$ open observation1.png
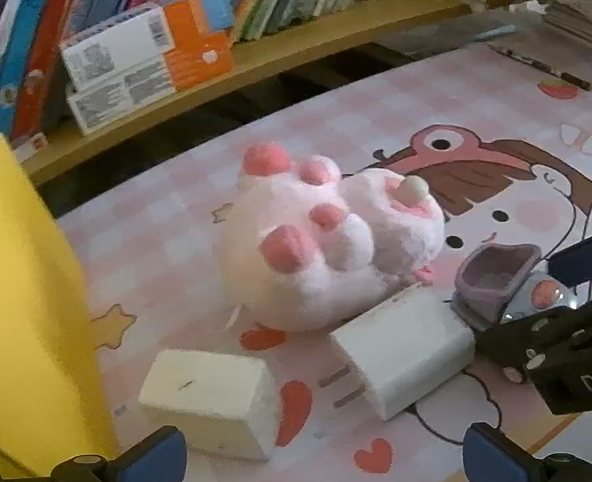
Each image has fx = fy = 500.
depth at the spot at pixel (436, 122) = 0.374 metres
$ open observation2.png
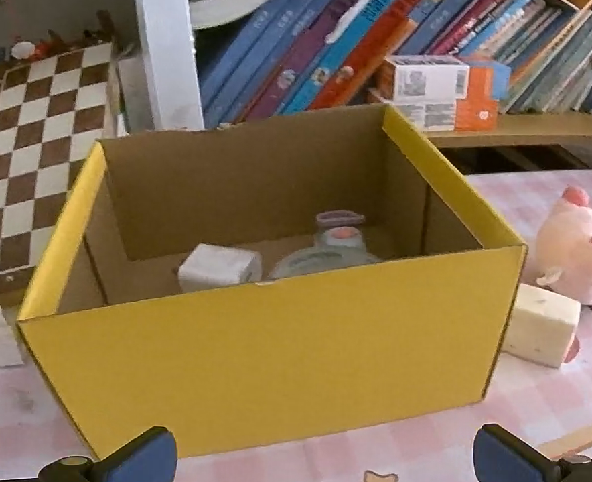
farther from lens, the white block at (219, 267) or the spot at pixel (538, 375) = the white block at (219, 267)
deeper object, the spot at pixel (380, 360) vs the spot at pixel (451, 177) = the spot at pixel (451, 177)
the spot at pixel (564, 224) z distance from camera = 0.335 metres
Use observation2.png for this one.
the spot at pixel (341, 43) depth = 0.529 metres
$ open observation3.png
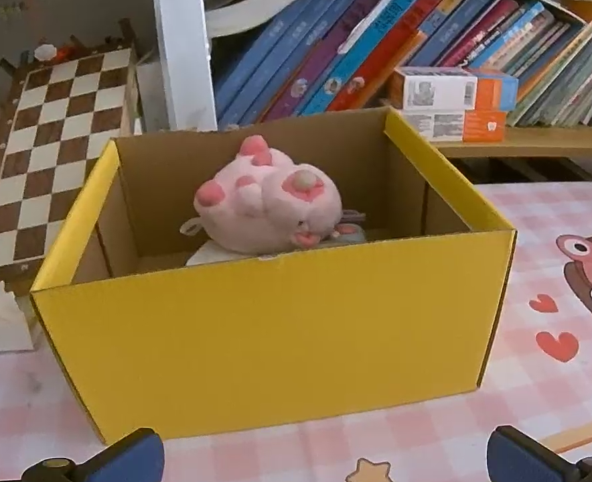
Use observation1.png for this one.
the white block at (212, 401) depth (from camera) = 0.185 metres
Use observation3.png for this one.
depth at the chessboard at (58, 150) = 0.428 metres
